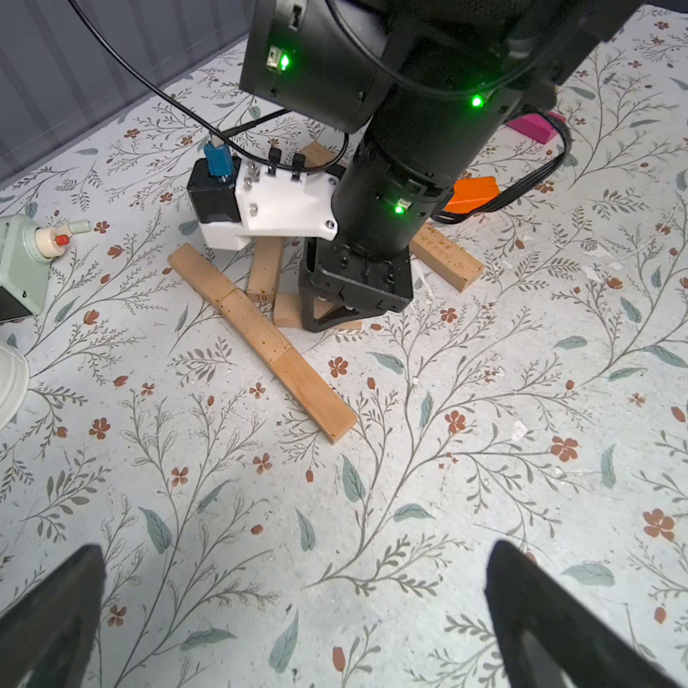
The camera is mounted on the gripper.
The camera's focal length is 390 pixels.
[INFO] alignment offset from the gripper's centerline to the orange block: right by 17.2 cm, then up by 4.1 cm
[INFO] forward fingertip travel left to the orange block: 32.4 cm
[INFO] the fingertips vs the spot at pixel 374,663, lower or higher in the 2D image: higher
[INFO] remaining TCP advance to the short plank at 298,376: 19.3 cm
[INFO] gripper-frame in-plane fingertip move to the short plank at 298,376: right by 0.5 cm, then down by 6.9 cm
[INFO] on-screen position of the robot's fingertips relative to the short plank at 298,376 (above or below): below
